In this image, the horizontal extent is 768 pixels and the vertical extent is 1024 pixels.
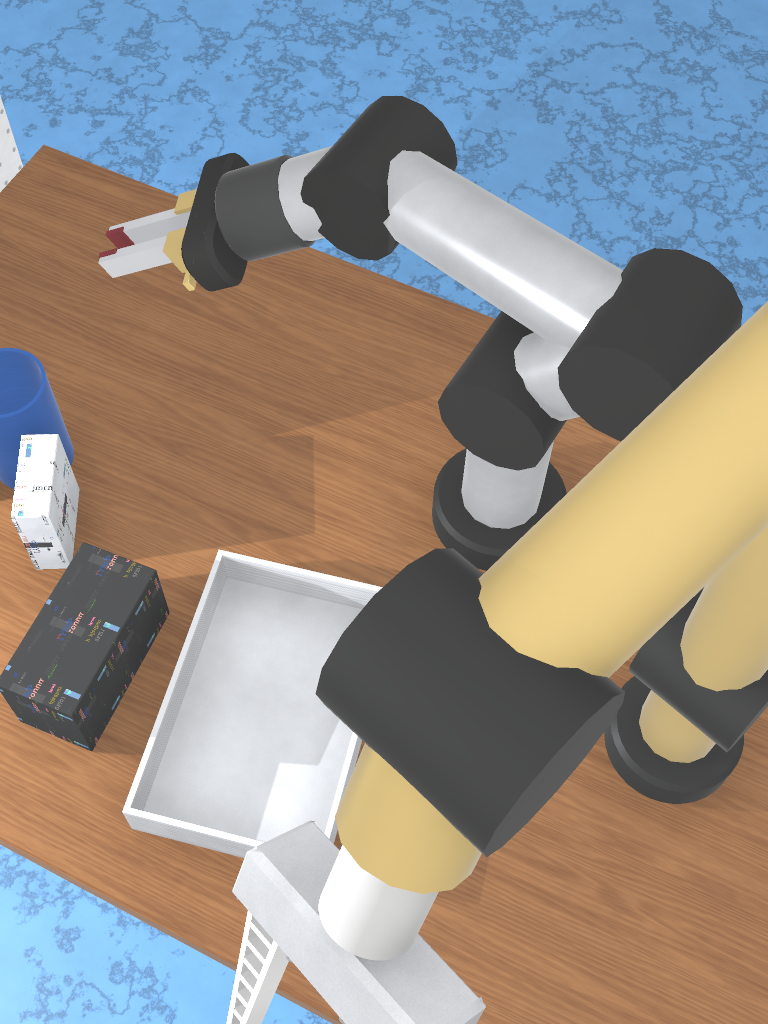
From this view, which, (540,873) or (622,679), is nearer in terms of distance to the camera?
(540,873)

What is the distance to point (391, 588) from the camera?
0.42 metres

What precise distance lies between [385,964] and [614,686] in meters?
0.15

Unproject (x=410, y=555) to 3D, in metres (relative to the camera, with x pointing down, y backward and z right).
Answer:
(0.036, -1.000, 0.022)

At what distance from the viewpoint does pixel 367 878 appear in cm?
45.8

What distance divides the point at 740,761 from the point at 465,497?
288 millimetres

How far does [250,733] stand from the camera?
36.13 inches

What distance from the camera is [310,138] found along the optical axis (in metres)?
2.18

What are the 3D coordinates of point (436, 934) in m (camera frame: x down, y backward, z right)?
(0.293, -0.848, 0.036)

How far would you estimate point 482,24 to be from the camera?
2338mm

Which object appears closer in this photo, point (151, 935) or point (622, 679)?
point (622, 679)

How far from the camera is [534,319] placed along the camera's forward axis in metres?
0.79

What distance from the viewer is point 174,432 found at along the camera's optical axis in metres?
1.06

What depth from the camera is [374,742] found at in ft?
1.39

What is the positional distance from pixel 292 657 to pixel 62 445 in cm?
24.8

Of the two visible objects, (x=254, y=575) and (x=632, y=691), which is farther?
(x=254, y=575)

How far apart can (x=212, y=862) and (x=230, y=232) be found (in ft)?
1.54
